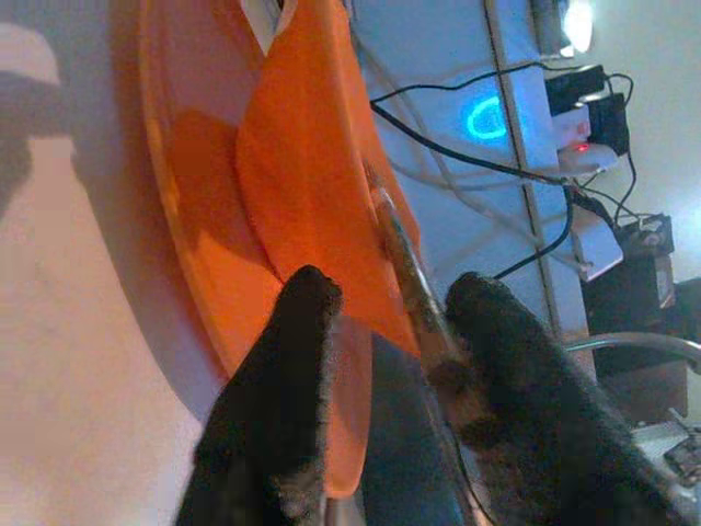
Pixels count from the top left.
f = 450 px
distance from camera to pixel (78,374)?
10cm
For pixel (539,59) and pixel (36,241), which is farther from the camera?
pixel (539,59)
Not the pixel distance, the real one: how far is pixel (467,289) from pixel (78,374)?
8cm
